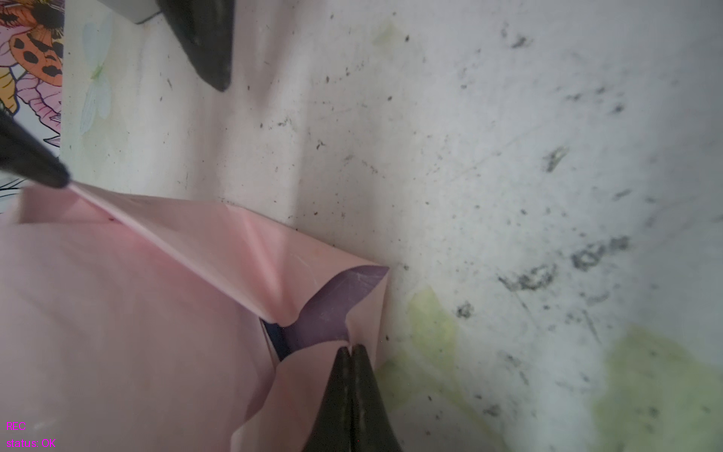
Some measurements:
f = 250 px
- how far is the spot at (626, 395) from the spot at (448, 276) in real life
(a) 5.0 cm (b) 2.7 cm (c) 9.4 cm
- a
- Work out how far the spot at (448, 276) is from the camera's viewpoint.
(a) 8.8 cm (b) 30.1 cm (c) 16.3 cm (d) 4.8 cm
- a
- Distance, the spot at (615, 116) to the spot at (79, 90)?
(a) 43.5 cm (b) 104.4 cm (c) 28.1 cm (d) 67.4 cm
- a
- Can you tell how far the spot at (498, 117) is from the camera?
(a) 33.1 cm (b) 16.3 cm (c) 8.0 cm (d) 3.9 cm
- c
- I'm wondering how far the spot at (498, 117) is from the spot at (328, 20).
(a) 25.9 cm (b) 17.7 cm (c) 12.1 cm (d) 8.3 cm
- d
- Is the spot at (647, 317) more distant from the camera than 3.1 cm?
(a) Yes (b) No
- a
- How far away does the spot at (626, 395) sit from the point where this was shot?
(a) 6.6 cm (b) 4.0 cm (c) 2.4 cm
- a
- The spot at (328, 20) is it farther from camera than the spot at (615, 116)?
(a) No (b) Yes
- b
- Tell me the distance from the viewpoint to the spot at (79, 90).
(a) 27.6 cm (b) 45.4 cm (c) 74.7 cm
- a
